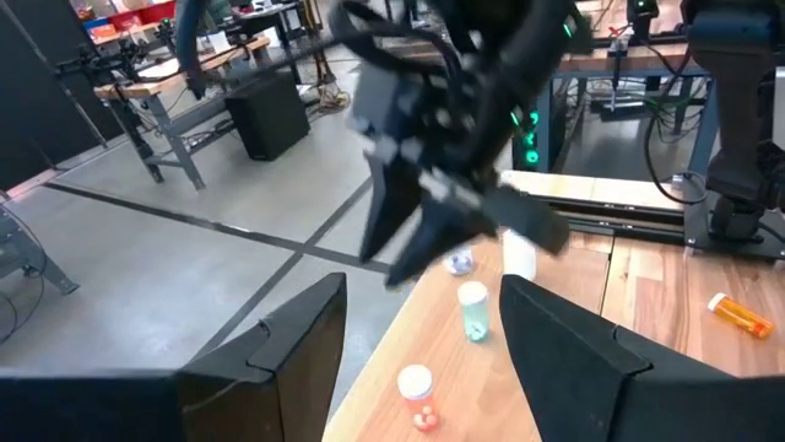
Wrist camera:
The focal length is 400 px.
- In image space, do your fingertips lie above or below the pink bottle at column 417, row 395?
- Above
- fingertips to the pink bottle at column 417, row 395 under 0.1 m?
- No
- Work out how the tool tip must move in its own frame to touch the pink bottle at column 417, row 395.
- 0.007 m right, then 0.170 m down, then 0.143 m forward
